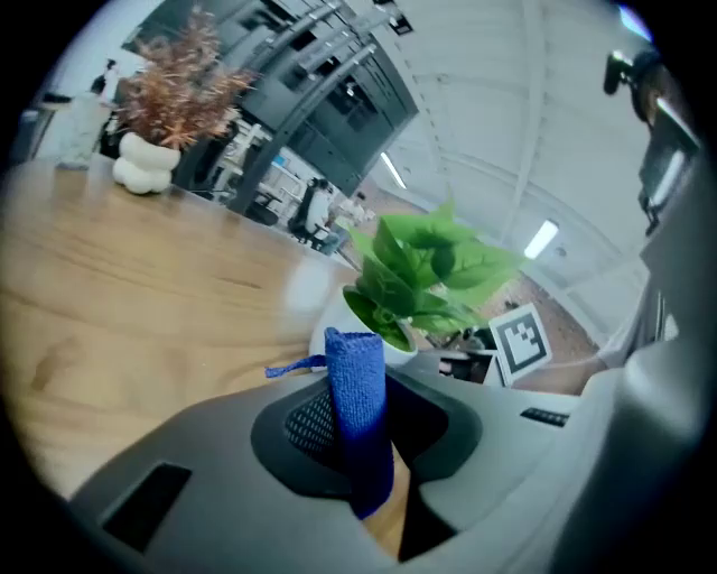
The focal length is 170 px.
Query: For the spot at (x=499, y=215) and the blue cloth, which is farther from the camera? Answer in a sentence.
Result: Of the spot at (x=499, y=215) and the blue cloth, the one sitting further away is the spot at (x=499, y=215).
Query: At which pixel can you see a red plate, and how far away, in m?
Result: I can't see the red plate here.
